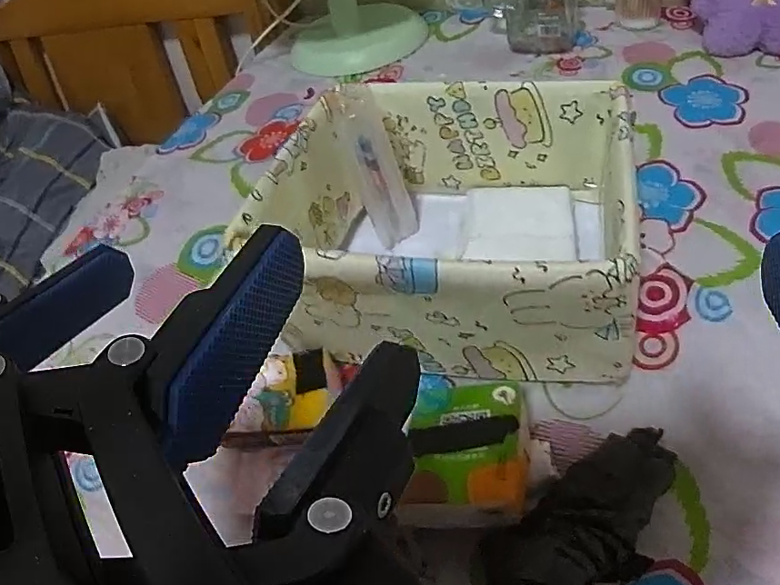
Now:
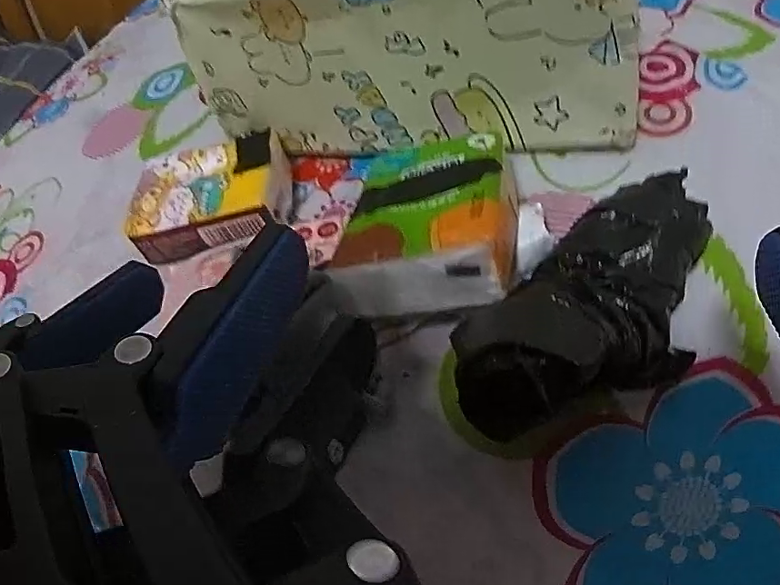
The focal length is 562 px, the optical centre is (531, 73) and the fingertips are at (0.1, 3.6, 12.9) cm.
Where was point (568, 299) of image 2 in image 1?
[563, 550]
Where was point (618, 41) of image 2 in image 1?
[619, 328]
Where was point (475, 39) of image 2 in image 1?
[502, 323]
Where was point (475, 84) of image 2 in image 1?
[500, 345]
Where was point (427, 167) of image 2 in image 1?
[461, 416]
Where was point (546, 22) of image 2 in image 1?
[561, 317]
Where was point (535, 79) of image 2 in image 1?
[550, 346]
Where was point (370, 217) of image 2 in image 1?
[419, 462]
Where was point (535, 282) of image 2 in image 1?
[541, 531]
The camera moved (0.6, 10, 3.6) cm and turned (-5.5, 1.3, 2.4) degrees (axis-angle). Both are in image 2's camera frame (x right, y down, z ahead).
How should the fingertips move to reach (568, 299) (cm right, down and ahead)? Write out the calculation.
In image 1: (563, 550)
Lens distortion: too large to triangulate
Estimated depth ≈ 12.7 cm
Right of the camera ≈ 0.9 cm
Down from the camera ≈ 5.4 cm
From the fingertips = (right, down, depth) - fingertips = (0.9, 5.4, 12.7) - (0.1, 3.6, 12.9) = (0.8, 1.8, -0.2) cm
Between the fingers? maybe
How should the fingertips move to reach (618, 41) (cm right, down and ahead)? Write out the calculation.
In image 1: (619, 328)
Lens distortion: too large to triangulate
Estimated depth ≈ 20.2 cm
Right of the camera = (x - centre x) * depth / focal length = (618 - 531) * 20.2 / 562 = 3.1 cm
Down from the camera = (y - centre y) * depth / focal length = (41 - 73) * 20.2 / 562 = -1.2 cm
From the fingertips = (right, down, depth) - fingertips = (3.1, -1.2, 20.2) - (0.1, 3.6, 12.9) = (3.0, -4.8, 7.3) cm
Between the fingers? no
